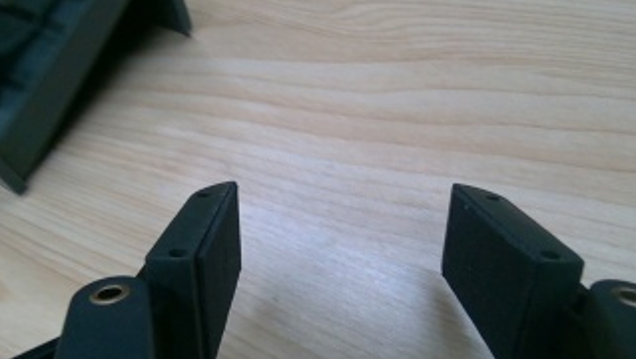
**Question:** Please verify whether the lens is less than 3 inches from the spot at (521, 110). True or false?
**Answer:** False

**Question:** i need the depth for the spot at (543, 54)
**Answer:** 6.5 inches.

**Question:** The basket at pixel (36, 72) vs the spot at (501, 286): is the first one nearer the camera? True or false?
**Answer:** False

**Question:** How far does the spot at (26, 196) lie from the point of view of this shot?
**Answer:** Approximately 5.6 inches.

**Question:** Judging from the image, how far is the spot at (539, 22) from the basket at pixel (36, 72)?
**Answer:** It's about 7.2 inches.

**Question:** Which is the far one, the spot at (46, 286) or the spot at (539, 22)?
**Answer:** The spot at (539, 22) is further.

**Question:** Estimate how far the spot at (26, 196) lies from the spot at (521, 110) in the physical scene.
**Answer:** 6.6 inches

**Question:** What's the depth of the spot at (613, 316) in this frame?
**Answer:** It's roughly 2.4 inches from the lens.

